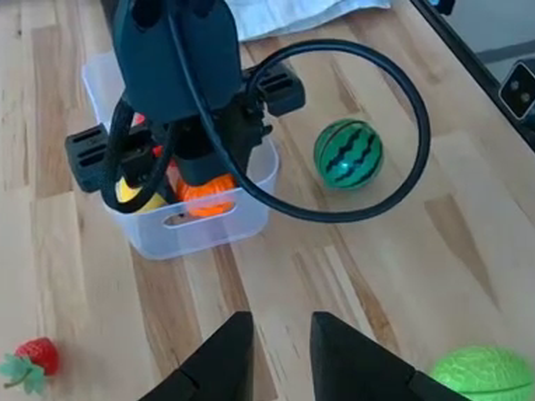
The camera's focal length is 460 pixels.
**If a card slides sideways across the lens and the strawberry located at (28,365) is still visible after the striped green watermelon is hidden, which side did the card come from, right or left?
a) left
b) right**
b

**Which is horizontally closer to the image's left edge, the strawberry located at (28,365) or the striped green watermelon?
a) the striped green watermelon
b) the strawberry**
b

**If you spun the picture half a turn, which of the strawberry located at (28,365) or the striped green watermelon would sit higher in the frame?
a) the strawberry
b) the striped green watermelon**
a

